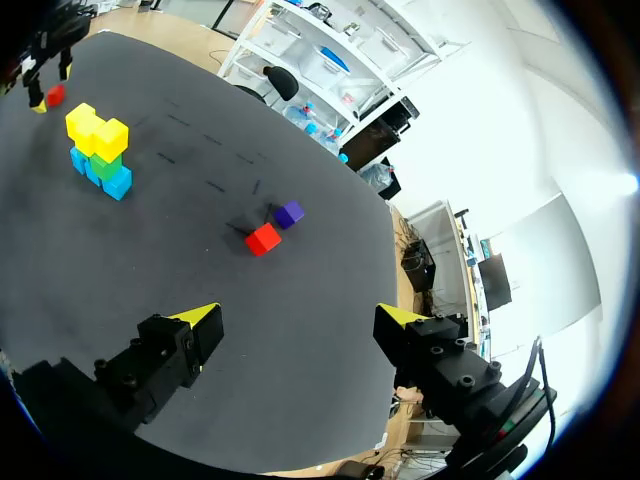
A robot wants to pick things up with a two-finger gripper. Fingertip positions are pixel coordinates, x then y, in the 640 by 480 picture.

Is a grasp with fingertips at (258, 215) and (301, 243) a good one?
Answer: No

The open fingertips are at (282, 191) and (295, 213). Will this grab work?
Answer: No

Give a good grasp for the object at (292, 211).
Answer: [[276, 204], [295, 229]]

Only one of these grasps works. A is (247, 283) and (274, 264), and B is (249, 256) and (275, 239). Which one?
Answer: B

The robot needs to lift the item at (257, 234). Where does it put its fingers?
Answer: [[249, 227], [270, 257]]

